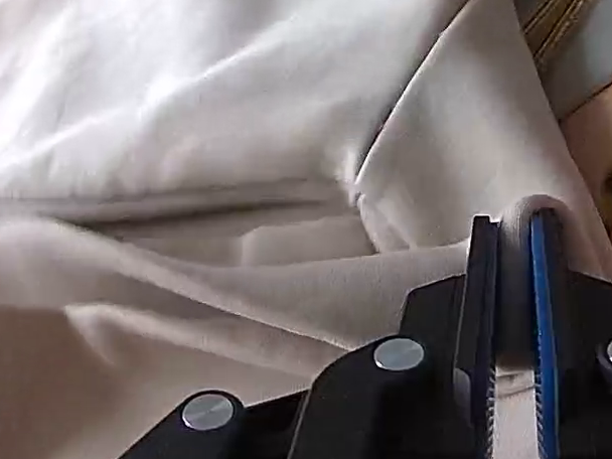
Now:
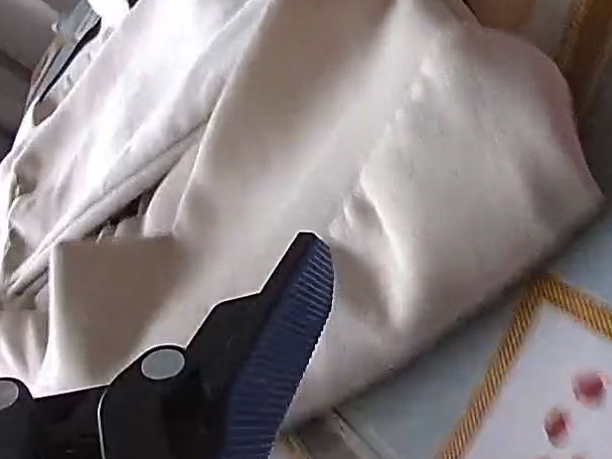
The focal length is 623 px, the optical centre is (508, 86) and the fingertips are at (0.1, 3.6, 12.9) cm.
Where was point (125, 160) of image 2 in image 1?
[42, 172]
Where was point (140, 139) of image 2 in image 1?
[70, 154]
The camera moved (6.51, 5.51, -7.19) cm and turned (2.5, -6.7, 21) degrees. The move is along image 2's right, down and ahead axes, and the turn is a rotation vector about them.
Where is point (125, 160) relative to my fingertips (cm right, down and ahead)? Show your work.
In image 1: (42, 172)
Lens distortion: too large to triangulate
Estimated depth ≈ 26.7 cm
Right of the camera ≈ -19.2 cm
Down from the camera ≈ 3.7 cm
From the fingertips = (right, down, depth) - fingertips = (-19.2, 3.7, 26.7) - (0.1, 3.6, 12.9) = (-19.3, 0.1, 13.8) cm
Between the fingers? no
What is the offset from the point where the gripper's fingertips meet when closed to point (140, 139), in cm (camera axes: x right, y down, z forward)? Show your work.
In image 1: (70, 154)
Lens distortion: too large to triangulate
Estimated depth ≈ 26.0 cm
Right of the camera ≈ -17.6 cm
Down from the camera ≈ 2.6 cm
From the fingertips = (right, down, depth) - fingertips = (-17.6, 2.6, 26.0) - (0.1, 3.6, 12.9) = (-17.7, -1.0, 13.1) cm
Between the fingers? no
